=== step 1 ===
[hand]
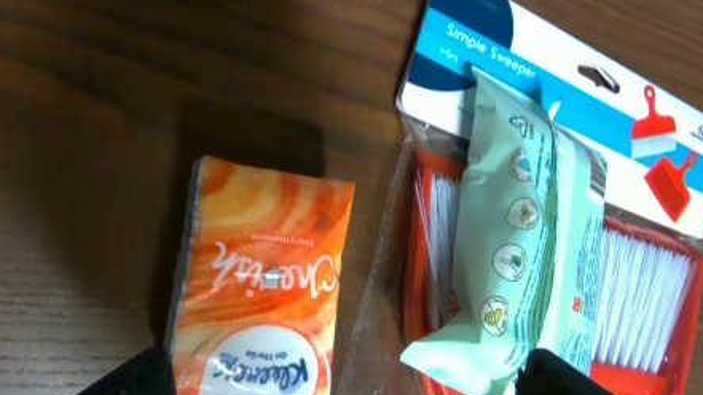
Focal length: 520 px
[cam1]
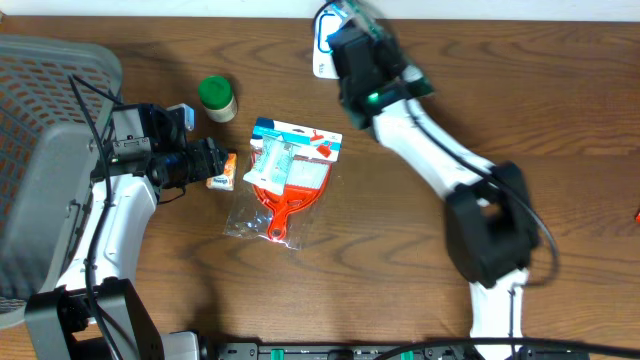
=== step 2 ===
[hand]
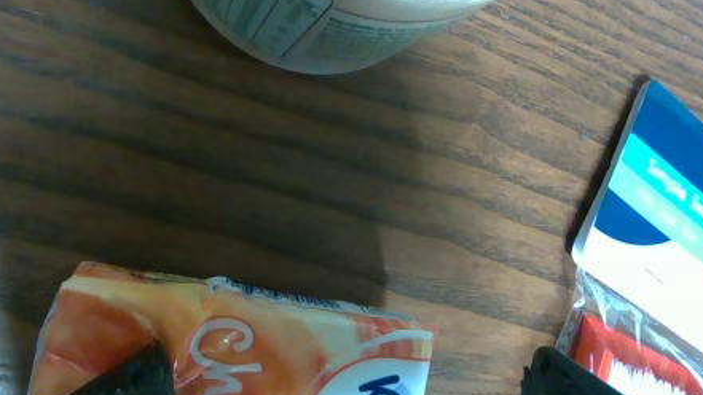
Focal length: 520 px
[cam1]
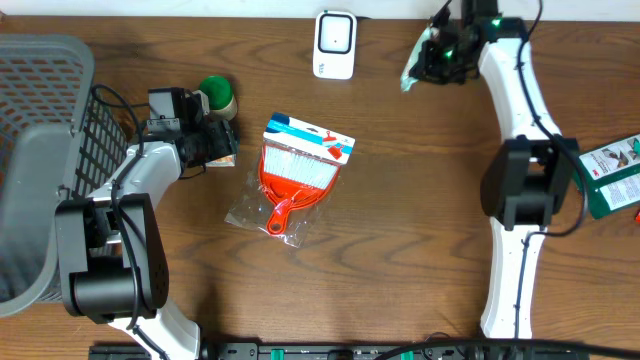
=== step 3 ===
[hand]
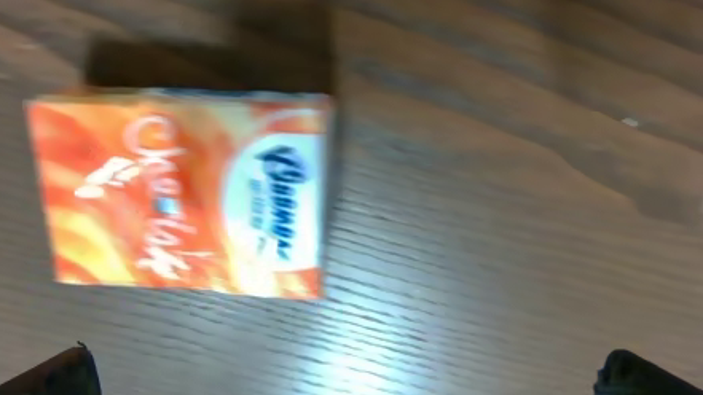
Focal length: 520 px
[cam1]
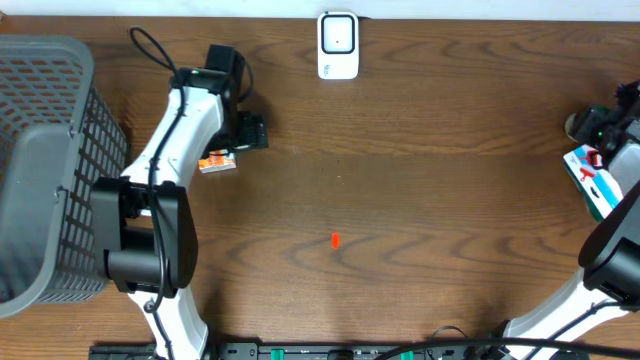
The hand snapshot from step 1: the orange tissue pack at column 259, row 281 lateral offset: 1.0 inches left
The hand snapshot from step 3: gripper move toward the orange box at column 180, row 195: 1.6 inches left / 0.6 inches up / 1.8 inches forward
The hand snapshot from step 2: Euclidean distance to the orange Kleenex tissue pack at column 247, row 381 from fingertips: 0.7 inches
